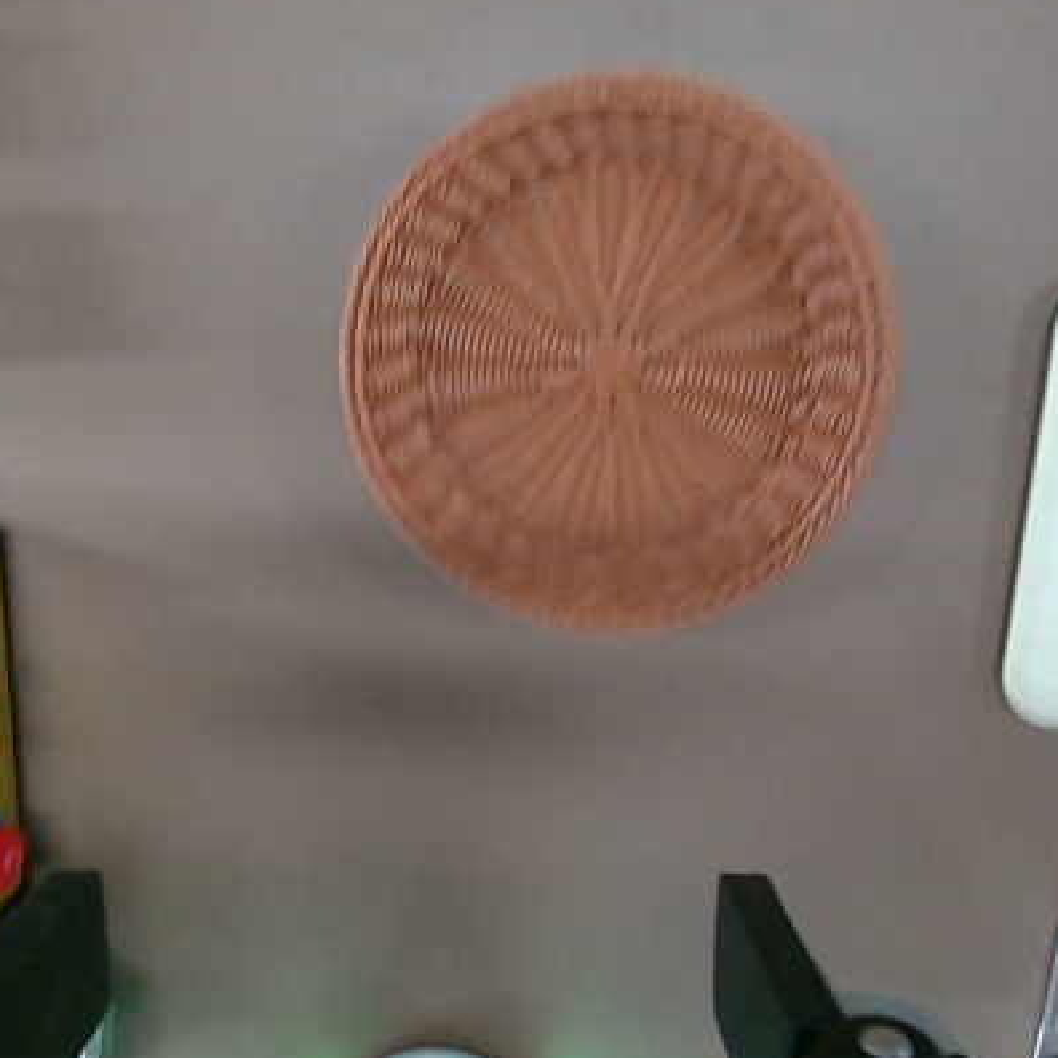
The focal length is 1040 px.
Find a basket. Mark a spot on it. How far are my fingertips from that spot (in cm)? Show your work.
Where the fingertips would meet: pixel (419, 888), depth ≈ 16.3 cm
Basket: pixel (623, 327), depth ≈ 58.8 cm
Ahead = object depth − fingertip depth = 58.8 − 16.3 = 42.5 cm
Right of the fingertips ≈ 8.5 cm
Down from the fingertips ≈ -18.2 cm
Straight-line distance = √(ahead² + right² + down²) = √(42.5² + 8.5² + (-18.2)²) = 47.0 cm
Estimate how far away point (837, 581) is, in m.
0.624
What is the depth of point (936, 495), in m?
0.605
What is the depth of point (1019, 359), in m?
0.581
